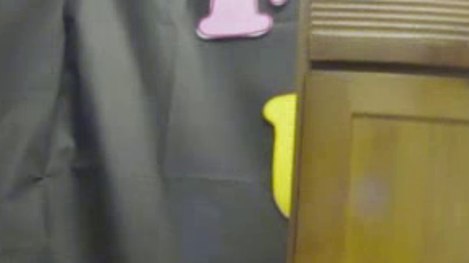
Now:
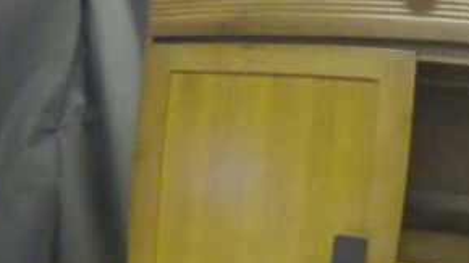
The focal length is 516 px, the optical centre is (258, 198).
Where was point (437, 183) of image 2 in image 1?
hidden
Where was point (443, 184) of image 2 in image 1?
hidden
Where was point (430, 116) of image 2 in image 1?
hidden
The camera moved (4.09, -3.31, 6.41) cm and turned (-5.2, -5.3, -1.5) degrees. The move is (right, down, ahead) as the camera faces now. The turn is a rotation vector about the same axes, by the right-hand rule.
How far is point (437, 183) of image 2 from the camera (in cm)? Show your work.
Match in image 1: hidden, so can't triangulate
Depth by eye ≈ 80.3 cm
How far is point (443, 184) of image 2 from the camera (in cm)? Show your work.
Match in image 1: hidden, so can't triangulate
Depth by eye ≈ 80.0 cm
